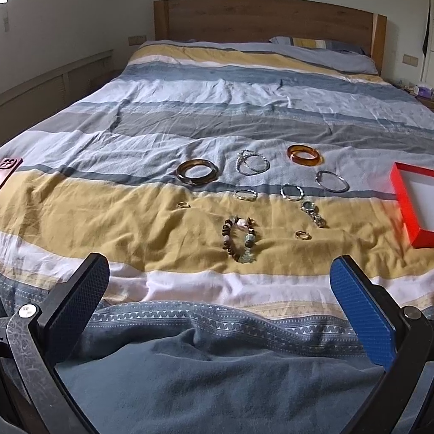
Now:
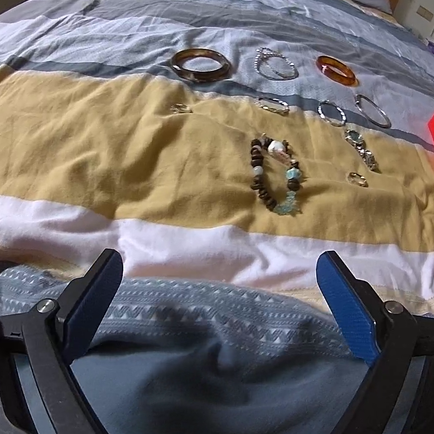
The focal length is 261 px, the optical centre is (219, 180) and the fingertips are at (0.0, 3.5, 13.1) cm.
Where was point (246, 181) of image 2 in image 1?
[220, 245]
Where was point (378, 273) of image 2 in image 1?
[308, 295]
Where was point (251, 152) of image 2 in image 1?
[222, 227]
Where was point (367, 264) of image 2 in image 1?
[301, 289]
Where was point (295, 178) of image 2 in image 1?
[250, 240]
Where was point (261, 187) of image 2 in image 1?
[228, 247]
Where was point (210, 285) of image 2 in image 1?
[192, 302]
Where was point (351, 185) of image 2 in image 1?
[294, 239]
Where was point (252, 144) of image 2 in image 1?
[225, 222]
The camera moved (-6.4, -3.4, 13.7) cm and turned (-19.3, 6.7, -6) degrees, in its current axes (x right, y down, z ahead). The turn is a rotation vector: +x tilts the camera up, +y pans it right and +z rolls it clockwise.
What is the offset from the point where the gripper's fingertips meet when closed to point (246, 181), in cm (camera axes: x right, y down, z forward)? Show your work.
Match in image 1: (220, 245)
Lens distortion: small
Without the rotation = (220, 245) rotated by (19.3, -6.7, 6) degrees = (187, 154)
Parallax in x = 187 - 246 = -59 px
Pixels from centre = 187 - 219 = -32 px
Depth = (focal length * move right - pixels from centre * move ahead) / parallax = (261 * (-6.4) - (-32) * 13.7) / (-59) = (-1670.4 - (-438.4)) / (-59) = -1232 / (-59) = 20.9 cm
Right of the camera = (x - centre x) * depth / focal length = (246 - 219) * 20.9 / 261 = 2.2 cm
Down from the camera = (y - centre y) * depth / focal length = (181 - 180) * 20.9 / 261 = 0.1 cm
From the fingertips = (right, down, depth) - fingertips = (2.2, 0.1, 20.9) - (0.0, 3.5, 13.1) = (2.2, -3.4, 7.8) cm
Would closing now pinch that exact spot? no
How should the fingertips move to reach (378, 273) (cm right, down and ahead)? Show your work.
Match in image 1: (308, 295)
Lens distortion: too large to triangulate
Depth by eye ≈ 17.0 cm
Right of the camera ≈ 12.7 cm
Down from the camera ≈ 7.4 cm
From the fingertips = (right, down, depth) - fingertips = (12.7, 7.4, 17.0) - (0.0, 3.5, 13.1) = (12.7, 3.9, 3.9) cm
Would closing now pinch that exact spot? no
